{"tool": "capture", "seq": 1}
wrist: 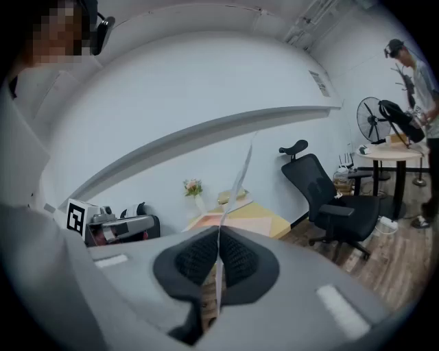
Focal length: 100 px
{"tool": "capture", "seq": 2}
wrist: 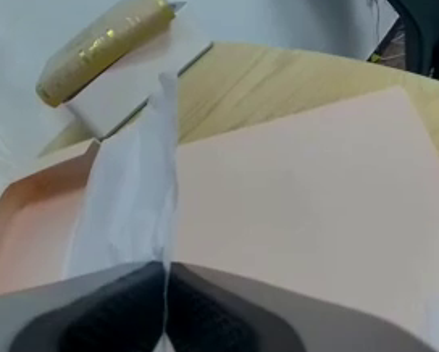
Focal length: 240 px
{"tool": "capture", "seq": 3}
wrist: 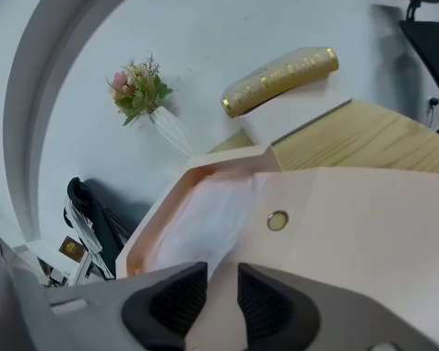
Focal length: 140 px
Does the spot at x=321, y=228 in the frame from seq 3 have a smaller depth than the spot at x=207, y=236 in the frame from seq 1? no
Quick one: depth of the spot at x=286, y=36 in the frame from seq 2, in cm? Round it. 75
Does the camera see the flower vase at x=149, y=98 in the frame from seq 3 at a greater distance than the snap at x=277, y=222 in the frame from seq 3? yes
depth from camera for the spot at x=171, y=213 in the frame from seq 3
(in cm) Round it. 29
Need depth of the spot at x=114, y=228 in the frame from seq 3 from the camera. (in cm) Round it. 43
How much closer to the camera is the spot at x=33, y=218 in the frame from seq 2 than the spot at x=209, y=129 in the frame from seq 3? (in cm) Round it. 18
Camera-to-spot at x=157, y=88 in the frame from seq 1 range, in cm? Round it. 71
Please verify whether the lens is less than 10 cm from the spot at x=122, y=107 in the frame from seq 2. no
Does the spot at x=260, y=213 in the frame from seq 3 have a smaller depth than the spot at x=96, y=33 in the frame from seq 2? yes
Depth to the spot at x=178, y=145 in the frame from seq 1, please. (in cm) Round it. 92
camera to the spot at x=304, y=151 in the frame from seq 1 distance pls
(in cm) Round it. 115
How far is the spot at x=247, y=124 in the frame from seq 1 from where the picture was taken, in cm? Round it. 102
